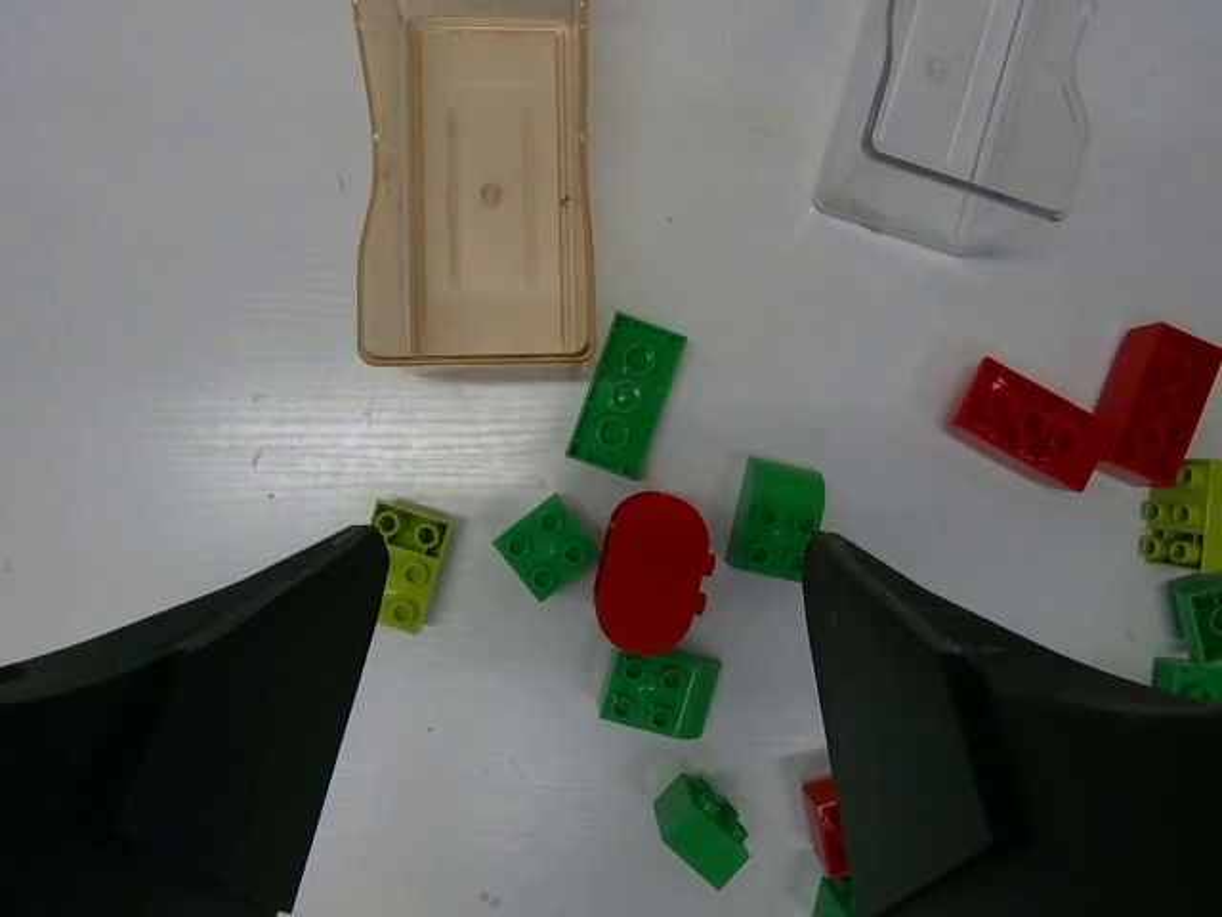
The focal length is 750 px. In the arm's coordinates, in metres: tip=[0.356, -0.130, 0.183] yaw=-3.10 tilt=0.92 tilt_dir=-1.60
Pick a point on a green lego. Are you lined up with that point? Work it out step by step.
Green lego: at (701, 830)
Going straight down, the gripper lands at: (564, 521)
Offset right in the image ≈ 0.054 m
Offset up in the image ≈ -0.120 m
Image right, in the arm's axes = (cos(yaw), sin(yaw)) = (cos(-3.10), sin(-3.10)) = (-0.999, -0.042)
Image up, in the arm's axes = (-sin(yaw), cos(yaw)) = (0.042, -0.999)
Move = offset right · image right + offset up · image up = 0.054 · (-0.999, -0.042) + (-0.120) · (0.042, -0.999) = (-0.059, 0.118) m
Target = tip + move = (0.356, -0.130) + (-0.059, 0.118) = (0.297, -0.012) m
Length of the move = √((-0.059)² + 0.118²) = 0.132 m
Lined up (within 0.02 m)? 0.132 ≥ 0.02, so no
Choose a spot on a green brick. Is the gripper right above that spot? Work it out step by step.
Green brick: at (638, 363)
Going straight down, the gripper lands at: (564, 521)
Offset right in the image ≈ 0.030 m
Offset up in the image ≈ 0.065 m
Image right, in the arm's axes = (cos(yaw), sin(yaw)) = (cos(-3.10), sin(-3.10)) = (-0.999, -0.042)
Image up, in the arm's axes = (-sin(yaw), cos(yaw)) = (0.042, -0.999)
Move = offset right · image right + offset up · image up = 0.030 · (-0.999, -0.042) + 0.065 · (0.042, -0.999) = (-0.027, -0.066) m
Target = tip + move = (0.356, -0.130) + (-0.027, -0.066) = (0.329, -0.196) m
Length of the move = √((-0.027)² + (-0.066)²) = 0.071 m
Lined up (within 0.02 m)? 0.071 ≥ 0.02, so no
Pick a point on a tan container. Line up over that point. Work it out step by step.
Tan container: at (478, 247)
Going straight down, the gripper lands at: (564, 521)
Offset right in the image ≈ -0.037 m
Offset up in the image ≈ 0.115 m
Image right, in the arm's axes = (cos(yaw), sin(yaw)) = (cos(-3.10), sin(-3.10)) = (-0.999, -0.042)
Image up, in the arm's axes = (-sin(yaw), cos(yaw)) = (0.042, -0.999)
Move = offset right · image right + offset up · image up = -0.037 · (-0.999, -0.042) + 0.115 · (0.042, -0.999) = (0.042, -0.113) m
Target = tip + move = (0.356, -0.130) + (0.042, -0.113) = (0.398, -0.243) m
Length of the move = √(0.042² + (-0.113)²) = 0.121 m
Already lined up (within 0.02 m)? 0.121 ≥ 0.02, so no
